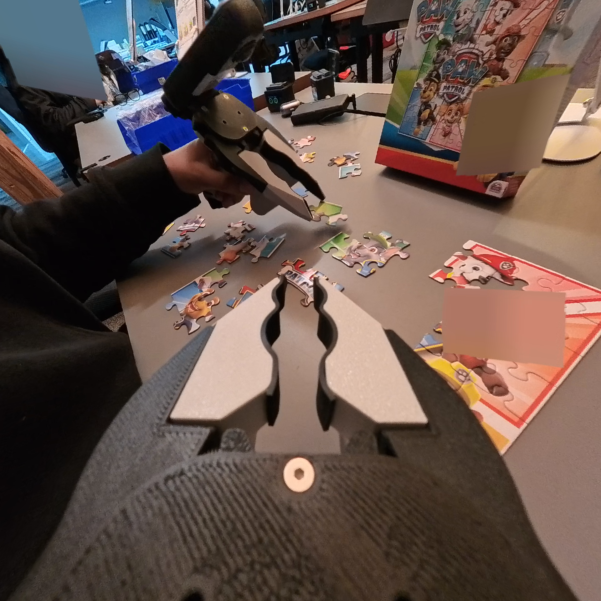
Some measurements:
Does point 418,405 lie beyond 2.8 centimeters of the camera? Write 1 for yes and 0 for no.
1
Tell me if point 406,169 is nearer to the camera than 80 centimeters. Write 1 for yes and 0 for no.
1
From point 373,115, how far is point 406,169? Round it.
31 centimeters
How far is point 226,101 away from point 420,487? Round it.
35 centimeters
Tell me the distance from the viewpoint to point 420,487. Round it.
5 centimeters
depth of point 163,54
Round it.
160 centimeters
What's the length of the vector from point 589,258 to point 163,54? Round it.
234 centimeters
